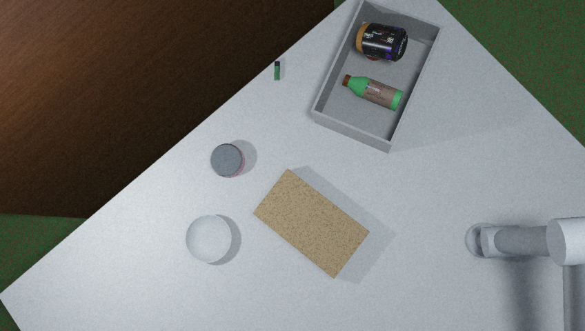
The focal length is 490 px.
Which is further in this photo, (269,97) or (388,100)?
(269,97)

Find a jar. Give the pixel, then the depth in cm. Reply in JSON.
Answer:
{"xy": [381, 41], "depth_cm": 110.1}

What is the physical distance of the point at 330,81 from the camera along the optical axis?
1.175 metres

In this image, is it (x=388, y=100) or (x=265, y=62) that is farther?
(x=265, y=62)

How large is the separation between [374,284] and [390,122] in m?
0.398

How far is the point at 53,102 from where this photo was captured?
1.313 metres

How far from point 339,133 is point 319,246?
28.8 cm

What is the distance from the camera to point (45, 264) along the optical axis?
1.281 meters

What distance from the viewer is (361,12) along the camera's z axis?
1187 mm

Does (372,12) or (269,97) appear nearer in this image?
(372,12)

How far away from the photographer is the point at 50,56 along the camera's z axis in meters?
1.166

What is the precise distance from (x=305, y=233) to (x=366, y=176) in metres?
0.208

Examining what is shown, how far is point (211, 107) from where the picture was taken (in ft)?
6.704

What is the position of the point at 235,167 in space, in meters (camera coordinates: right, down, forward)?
(-0.142, 0.006, 1.217)

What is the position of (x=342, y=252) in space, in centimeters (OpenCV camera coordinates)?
(11.8, 20.6, 115.5)

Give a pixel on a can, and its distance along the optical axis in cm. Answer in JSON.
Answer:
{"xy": [227, 161], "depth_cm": 122.2}

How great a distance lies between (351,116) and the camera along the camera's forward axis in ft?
4.038

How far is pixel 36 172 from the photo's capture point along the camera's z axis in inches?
60.51

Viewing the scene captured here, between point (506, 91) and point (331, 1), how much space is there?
40.00 inches

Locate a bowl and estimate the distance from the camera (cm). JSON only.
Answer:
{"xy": [207, 238], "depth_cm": 123.3}

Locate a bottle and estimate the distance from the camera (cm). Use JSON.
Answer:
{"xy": [374, 91], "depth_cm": 118.1}
